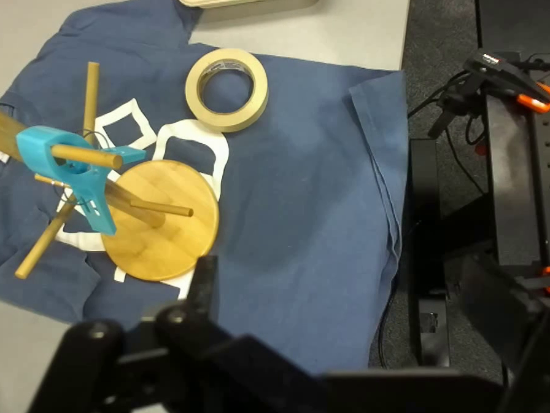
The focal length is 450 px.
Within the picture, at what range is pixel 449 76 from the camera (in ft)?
4.577

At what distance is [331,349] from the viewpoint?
54.1 centimetres

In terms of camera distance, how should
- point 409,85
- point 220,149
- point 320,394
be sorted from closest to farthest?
point 320,394 → point 220,149 → point 409,85

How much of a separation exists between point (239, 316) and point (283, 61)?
35.0 cm

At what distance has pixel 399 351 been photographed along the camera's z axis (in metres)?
1.194

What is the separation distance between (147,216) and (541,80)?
50.2cm

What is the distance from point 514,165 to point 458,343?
2.606ft

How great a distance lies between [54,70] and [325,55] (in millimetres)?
394

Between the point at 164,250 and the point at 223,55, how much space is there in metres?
0.272

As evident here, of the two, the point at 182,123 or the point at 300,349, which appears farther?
the point at 182,123

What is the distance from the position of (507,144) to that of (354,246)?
21.7 centimetres

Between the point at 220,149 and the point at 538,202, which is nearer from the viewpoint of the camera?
the point at 538,202

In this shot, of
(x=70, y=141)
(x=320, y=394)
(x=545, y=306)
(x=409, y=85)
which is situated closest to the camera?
(x=320, y=394)

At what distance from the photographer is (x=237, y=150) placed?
603 millimetres

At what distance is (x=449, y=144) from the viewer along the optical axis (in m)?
1.312

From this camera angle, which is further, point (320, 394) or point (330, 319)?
point (330, 319)

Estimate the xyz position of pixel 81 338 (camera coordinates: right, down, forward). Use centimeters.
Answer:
(-4.4, 3.0, 10.1)

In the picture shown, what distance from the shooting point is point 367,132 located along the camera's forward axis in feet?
1.945

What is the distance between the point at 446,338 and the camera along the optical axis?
43.10 inches

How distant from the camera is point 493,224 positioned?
538 mm

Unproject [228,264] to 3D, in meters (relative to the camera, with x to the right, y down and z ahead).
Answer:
(-0.060, 0.074, 0.569)

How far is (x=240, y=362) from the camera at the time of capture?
0.089 meters

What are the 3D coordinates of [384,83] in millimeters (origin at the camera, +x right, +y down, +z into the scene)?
(140, -158, 588)
